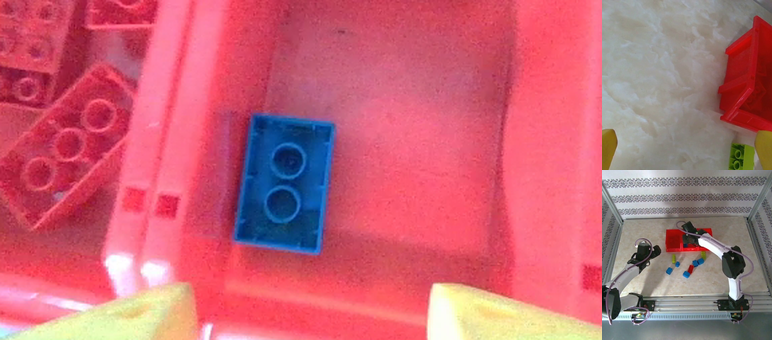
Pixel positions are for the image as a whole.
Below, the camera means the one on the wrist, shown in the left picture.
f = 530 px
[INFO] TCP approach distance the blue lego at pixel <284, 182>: 9.9cm
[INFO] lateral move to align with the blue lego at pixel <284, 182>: Left by 1.0cm
